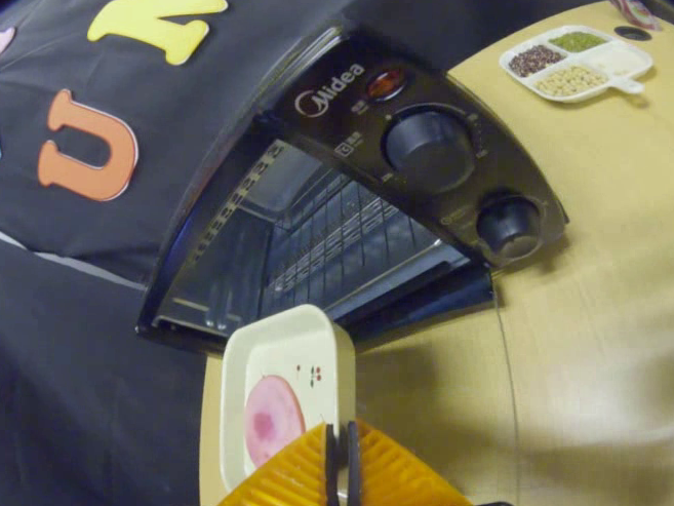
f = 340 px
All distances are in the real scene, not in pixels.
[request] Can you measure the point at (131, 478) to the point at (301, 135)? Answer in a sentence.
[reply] The distance from the point at (131, 478) to the point at (301, 135) is 52.8 inches.
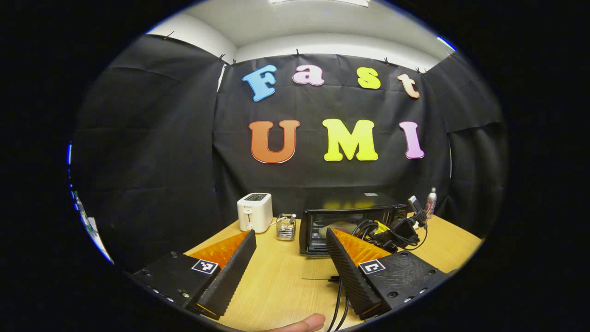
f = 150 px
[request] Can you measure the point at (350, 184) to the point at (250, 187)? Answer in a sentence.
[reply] The distance from the point at (350, 184) to the point at (250, 187) is 22.5 inches.
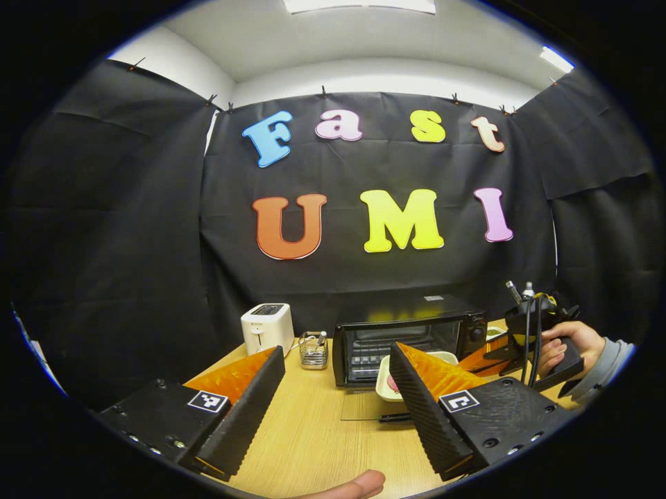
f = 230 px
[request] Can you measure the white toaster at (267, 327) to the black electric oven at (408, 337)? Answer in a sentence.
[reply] The distance from the white toaster at (267, 327) to the black electric oven at (408, 337) is 15.7 inches.
